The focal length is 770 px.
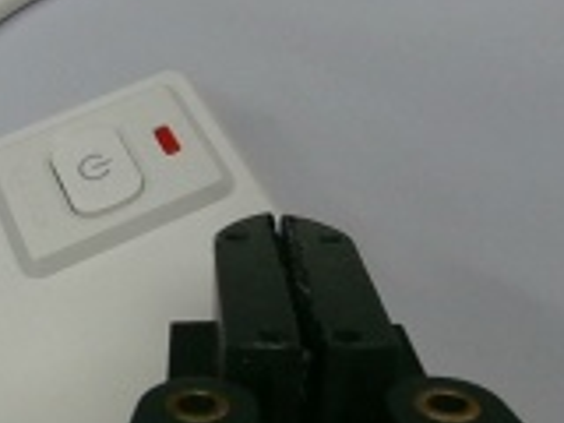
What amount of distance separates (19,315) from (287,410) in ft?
0.185

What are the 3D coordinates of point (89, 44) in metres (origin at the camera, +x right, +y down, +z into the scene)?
(-0.047, -0.041, 0.185)

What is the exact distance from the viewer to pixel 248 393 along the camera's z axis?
0.244 ft

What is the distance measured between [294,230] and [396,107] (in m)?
0.078

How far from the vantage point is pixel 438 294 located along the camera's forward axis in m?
0.148

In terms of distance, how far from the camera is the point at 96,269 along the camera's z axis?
0.399 feet

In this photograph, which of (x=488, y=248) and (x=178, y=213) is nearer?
(x=178, y=213)

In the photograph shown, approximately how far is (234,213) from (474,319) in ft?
0.167

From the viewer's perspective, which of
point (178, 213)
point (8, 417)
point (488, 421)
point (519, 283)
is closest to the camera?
point (488, 421)

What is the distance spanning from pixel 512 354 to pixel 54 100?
112 millimetres

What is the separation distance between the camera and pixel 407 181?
0.536 ft

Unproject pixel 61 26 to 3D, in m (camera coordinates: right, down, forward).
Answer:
(-0.055, -0.046, 0.189)

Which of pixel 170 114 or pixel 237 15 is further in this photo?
pixel 237 15

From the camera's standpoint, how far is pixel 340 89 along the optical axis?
0.178 metres

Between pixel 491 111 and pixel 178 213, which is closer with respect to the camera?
pixel 178 213

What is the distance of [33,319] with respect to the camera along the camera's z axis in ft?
0.381

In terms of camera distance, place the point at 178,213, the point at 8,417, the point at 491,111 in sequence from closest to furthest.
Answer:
the point at 8,417 → the point at 178,213 → the point at 491,111

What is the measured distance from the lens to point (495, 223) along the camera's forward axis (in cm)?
15.8

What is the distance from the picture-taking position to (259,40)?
7.36 inches

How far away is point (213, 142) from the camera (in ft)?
0.450

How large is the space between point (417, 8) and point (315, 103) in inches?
1.60

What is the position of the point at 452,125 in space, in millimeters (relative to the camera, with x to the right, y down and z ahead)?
(37, -19, 172)

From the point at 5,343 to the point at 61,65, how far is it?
0.088 m
